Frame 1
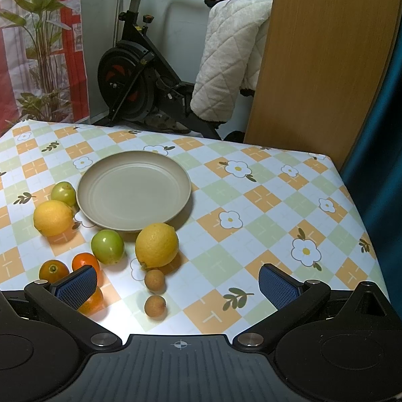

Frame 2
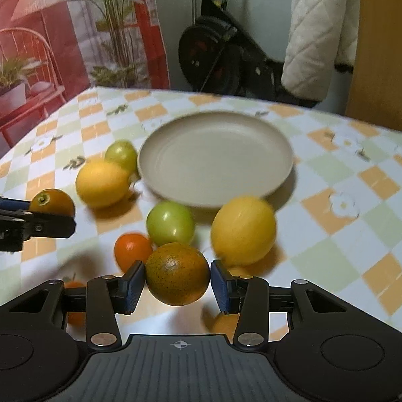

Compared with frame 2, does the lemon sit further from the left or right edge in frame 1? right
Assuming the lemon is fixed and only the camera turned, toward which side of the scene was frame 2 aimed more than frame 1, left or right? left
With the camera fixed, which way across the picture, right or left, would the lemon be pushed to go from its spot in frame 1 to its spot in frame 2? right
